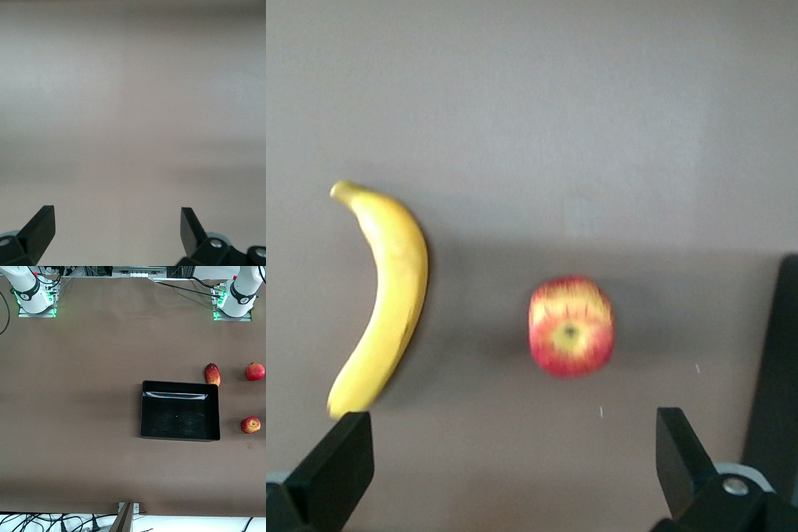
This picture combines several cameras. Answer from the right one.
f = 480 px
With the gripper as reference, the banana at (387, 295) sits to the left.
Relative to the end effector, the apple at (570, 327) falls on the right.
